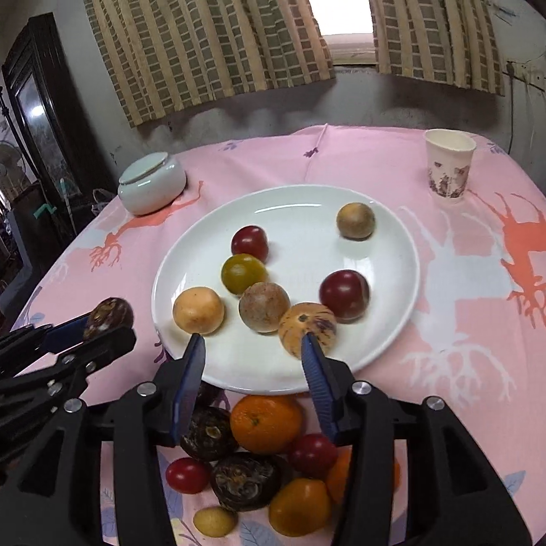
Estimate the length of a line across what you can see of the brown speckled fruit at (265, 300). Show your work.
Actual size ≈ 4.2 cm
Opposite edges: (251, 329), (275, 283)
Size in the image = √((275 − 251)² + (329 − 283)²) = 52 px
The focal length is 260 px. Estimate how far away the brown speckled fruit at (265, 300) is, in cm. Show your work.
Depth = focal length × actual size ÷ size in the image = 260 × 4.2 ÷ 52 = 21.0 cm
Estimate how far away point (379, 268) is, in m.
0.225
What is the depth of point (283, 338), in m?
0.178
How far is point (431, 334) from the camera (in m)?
0.170
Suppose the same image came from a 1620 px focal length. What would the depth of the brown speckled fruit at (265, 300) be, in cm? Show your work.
Depth = focal length × actual size ÷ size in the image = 1620 × 4.2 ÷ 52 = 130.8 cm
